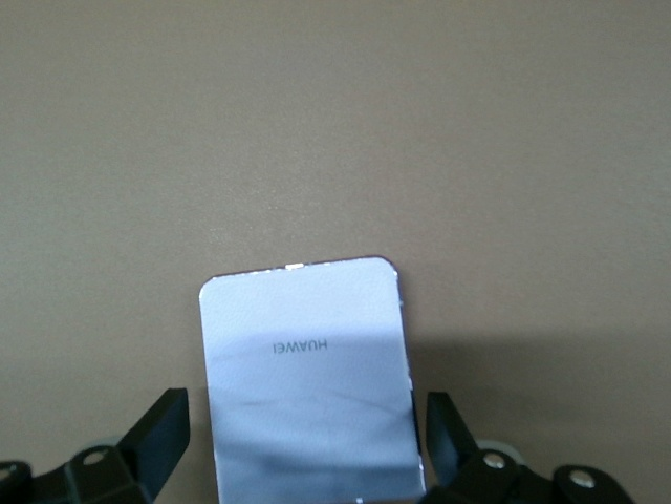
In a straight line, how far is the small pale lavender phone @ x=306, y=378 from the fingertips in millimeters? Roughly is fine. 21mm
